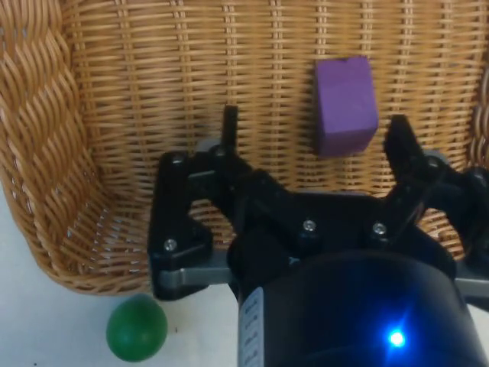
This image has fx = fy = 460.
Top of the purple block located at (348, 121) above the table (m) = 0.04
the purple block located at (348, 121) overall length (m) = 0.06
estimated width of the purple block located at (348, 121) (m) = 0.03
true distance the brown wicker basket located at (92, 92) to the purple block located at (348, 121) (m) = 0.14
